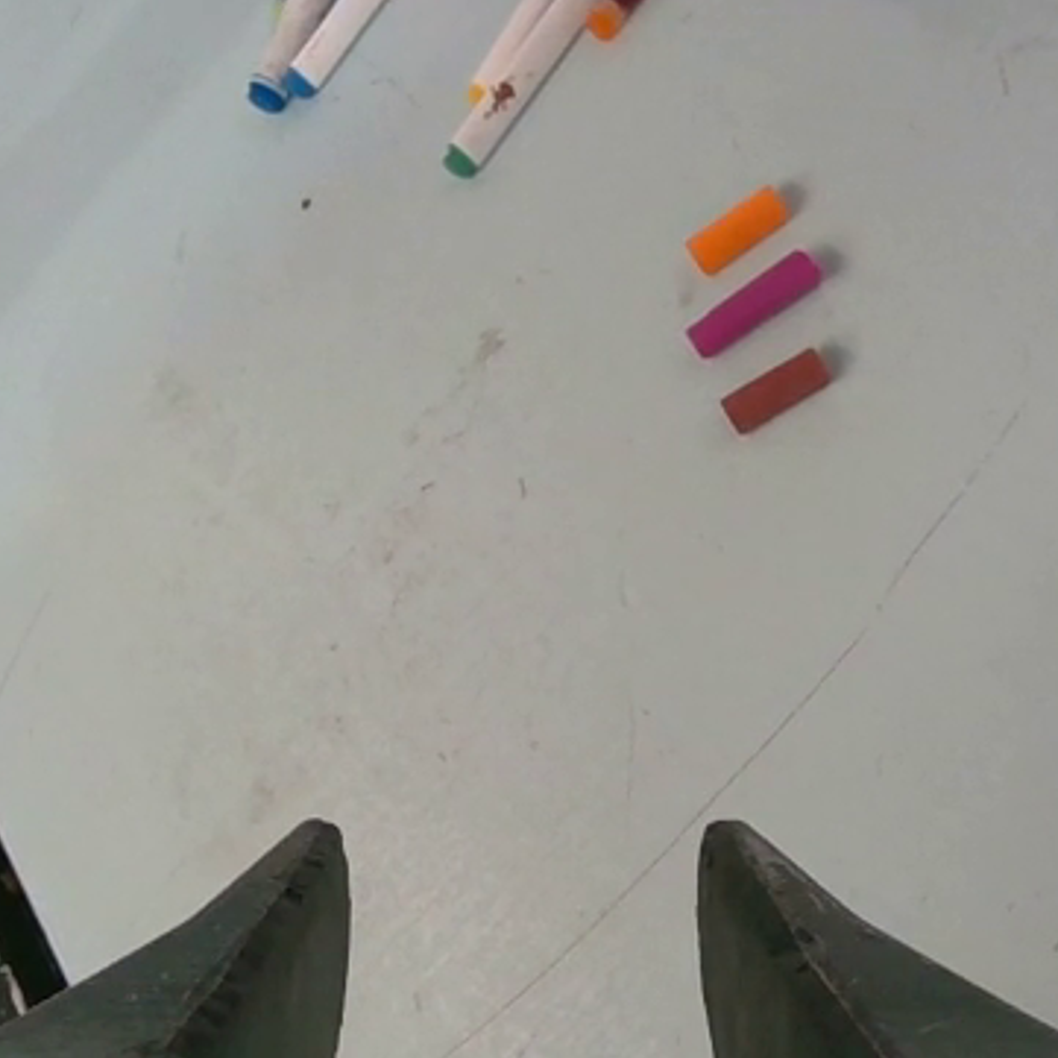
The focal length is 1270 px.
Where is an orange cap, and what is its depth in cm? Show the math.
Location: (760, 212)
Edges: (695, 262), (780, 199)
Size in pixels = √((780 - 695)² + (262 - 199)²) = 106 px
True size ≈ 3.1 cm
Distance = focal length × true size / size in pixels = 1270 × 3.1 / 106 = 37.1 cm
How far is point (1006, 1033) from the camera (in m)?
0.09
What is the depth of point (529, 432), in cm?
41.1
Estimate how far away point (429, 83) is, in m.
0.47
